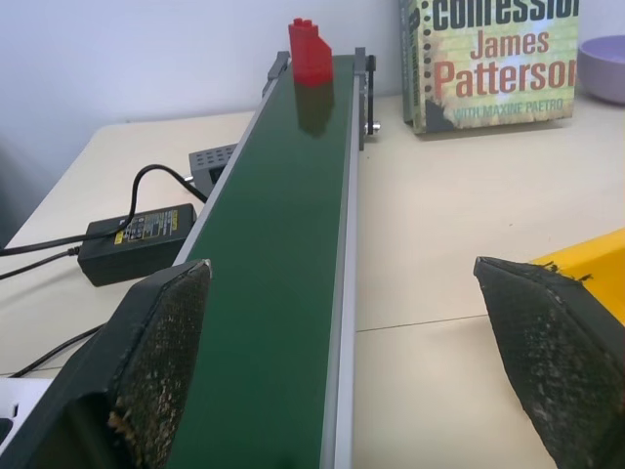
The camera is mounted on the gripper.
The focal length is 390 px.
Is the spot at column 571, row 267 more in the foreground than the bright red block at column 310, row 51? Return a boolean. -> true
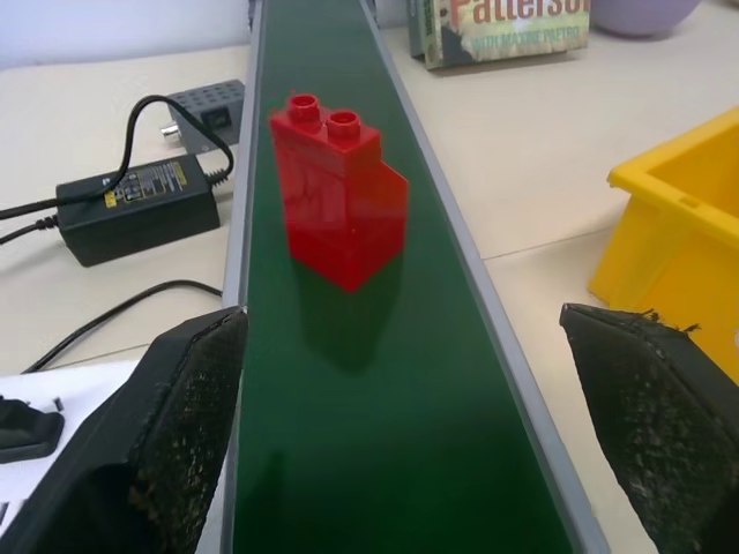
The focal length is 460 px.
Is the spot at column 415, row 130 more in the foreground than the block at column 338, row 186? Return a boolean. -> false
